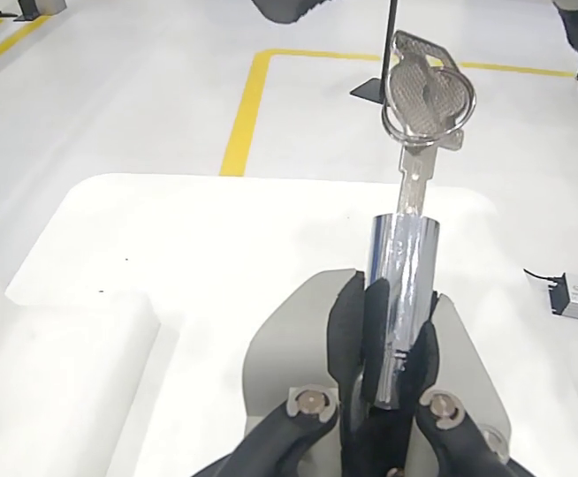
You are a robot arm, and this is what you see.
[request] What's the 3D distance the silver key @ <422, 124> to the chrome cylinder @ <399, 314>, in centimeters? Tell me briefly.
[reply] ~5.8 cm
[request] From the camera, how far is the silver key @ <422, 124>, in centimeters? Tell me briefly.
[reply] It's about 12.6 cm away.
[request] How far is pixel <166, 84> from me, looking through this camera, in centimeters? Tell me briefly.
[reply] Somewhere near 252.1 cm.
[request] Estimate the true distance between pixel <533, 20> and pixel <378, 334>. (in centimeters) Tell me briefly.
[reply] Around 460.7 cm.
